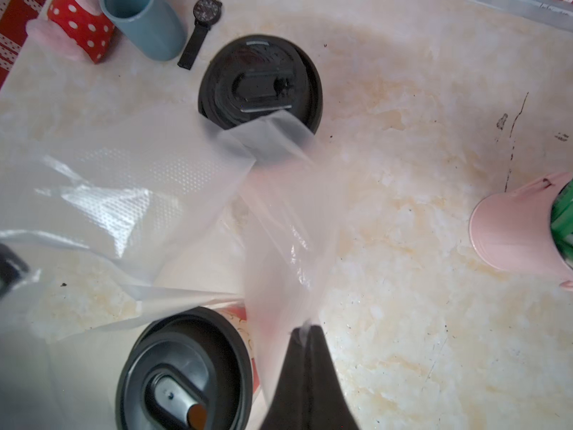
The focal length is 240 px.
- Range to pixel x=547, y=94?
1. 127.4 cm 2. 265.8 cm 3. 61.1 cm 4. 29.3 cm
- 4
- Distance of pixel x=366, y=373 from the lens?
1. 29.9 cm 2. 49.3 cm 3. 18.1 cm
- 1
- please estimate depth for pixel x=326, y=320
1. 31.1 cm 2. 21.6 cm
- 1
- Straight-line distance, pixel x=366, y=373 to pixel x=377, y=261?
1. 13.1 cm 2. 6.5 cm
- 1
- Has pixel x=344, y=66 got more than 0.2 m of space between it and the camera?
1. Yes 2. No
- 1
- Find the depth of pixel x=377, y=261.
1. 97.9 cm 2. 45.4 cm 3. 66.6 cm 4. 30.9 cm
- 4
